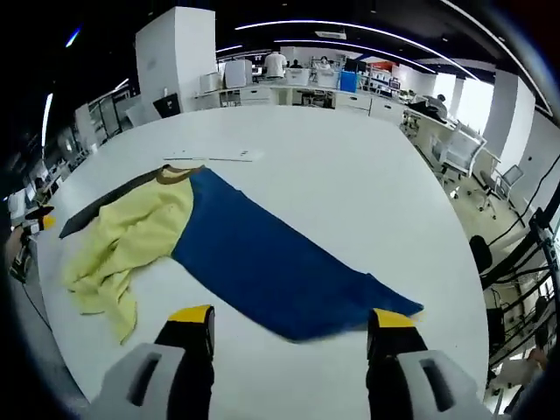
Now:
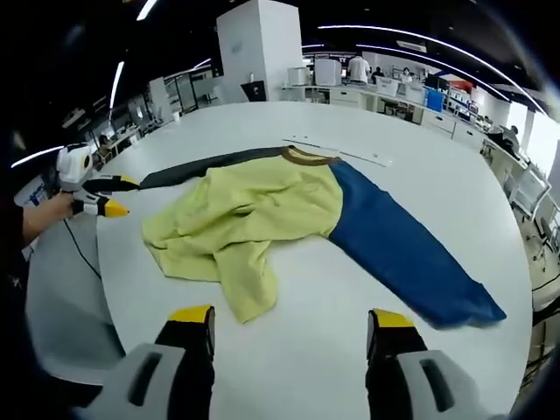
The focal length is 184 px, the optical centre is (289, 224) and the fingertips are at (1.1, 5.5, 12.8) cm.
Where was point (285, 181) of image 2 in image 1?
[148, 206]
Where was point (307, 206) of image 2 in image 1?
[157, 229]
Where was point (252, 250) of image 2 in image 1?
[113, 282]
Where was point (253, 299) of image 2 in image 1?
[122, 322]
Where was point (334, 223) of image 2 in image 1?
[175, 241]
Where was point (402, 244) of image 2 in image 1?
[243, 248]
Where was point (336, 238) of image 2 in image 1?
[178, 256]
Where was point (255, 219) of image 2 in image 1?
[119, 251]
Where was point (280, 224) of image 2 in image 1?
[133, 253]
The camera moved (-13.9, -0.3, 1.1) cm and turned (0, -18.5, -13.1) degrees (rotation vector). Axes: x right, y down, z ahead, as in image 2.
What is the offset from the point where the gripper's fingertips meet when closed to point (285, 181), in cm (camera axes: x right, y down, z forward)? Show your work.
Same point in image 1: (148, 206)
Lens distortion: too large to triangulate
Estimated depth: about 31.9 cm
Right of the camera = (x - centre x) * depth / focal length = (285 - 289) * 31.9 / 184 = -0.7 cm
Down from the camera = (y - centre y) * depth / focal length = (181 - 224) * 31.9 / 184 = -7.5 cm
Offset = (right, down, depth) - fingertips = (-0.7, -7.5, 31.9) - (1.1, 5.5, 12.8) = (-1.8, -13.0, 19.1) cm
Would the fingertips close on that exact spot? no
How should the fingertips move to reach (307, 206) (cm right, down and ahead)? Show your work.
Same point in image 1: (157, 229)
Lens distortion: too large to triangulate
Estimated depth: about 26.5 cm
Right of the camera = (x - centre x) * depth / focal length = (307 - 289) * 26.5 / 184 = 2.6 cm
Down from the camera = (y - centre y) * depth / focal length = (206 - 224) * 26.5 / 184 = -2.6 cm
Offset = (right, down, depth) - fingertips = (2.6, -2.6, 26.5) - (1.1, 5.5, 12.8) = (1.5, -8.1, 13.7) cm
Would the fingertips close on that exact spot? no
